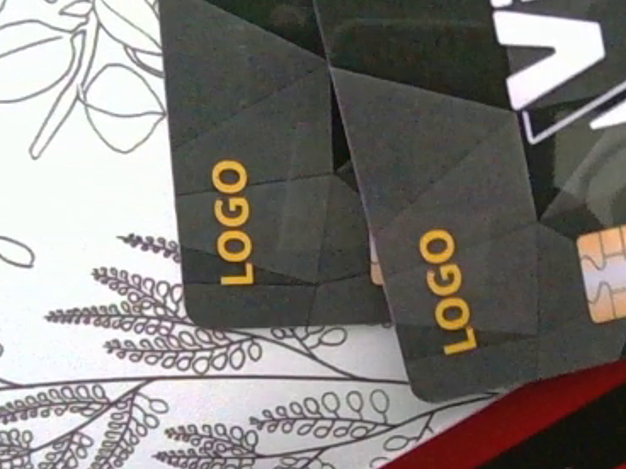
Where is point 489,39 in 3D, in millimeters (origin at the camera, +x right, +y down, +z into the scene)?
(20, -22, 81)

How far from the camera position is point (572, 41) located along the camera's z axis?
0.08 meters

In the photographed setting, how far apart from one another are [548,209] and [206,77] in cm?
4.2

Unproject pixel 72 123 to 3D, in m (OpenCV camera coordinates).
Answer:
(-0.027, -0.013, 0.090)

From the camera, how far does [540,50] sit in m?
0.08

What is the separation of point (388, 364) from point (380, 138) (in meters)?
0.03

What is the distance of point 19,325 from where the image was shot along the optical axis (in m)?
0.10

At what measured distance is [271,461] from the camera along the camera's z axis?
98 millimetres

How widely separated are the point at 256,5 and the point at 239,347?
0.04 meters

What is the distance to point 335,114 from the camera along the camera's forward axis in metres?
0.09

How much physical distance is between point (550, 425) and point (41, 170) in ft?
0.23

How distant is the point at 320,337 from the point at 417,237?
0.062 ft

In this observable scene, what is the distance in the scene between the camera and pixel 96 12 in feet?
0.29

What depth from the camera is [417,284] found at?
86mm

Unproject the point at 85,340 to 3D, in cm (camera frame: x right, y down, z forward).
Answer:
(-2.7, 1.3, 9.6)

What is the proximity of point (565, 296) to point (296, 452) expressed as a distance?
4.0cm

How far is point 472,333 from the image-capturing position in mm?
87

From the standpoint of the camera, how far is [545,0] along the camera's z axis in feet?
0.26
